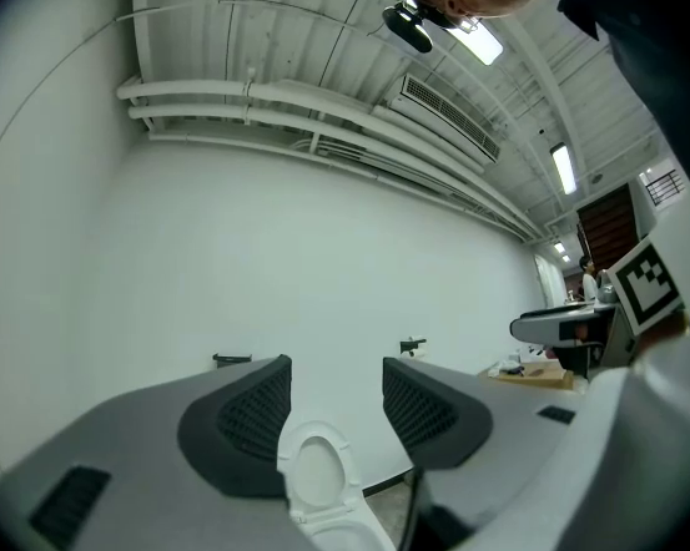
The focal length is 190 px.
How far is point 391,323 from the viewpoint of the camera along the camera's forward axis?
1.274 meters

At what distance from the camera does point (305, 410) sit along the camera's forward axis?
889mm

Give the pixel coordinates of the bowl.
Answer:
(352,546)

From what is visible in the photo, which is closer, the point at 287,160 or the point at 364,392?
the point at 364,392

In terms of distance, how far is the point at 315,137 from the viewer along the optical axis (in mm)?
1197

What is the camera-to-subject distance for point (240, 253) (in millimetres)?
988

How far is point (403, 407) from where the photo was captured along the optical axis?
2.99 inches

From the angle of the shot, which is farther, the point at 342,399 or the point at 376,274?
the point at 376,274

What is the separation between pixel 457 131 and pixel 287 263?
1714mm

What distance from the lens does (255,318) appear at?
0.932 metres

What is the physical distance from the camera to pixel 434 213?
191.1cm

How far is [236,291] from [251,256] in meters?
0.221

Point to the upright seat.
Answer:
[315,473]

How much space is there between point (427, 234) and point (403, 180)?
1.992 ft

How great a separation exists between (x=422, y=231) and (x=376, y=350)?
1.198 m

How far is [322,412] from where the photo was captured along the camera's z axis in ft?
3.027

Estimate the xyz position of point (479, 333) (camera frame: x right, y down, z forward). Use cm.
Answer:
(141.0, 61.0, 169.2)

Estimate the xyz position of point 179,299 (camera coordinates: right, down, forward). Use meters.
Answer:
(-0.870, 0.133, 0.783)

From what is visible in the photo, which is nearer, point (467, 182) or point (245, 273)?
point (245, 273)
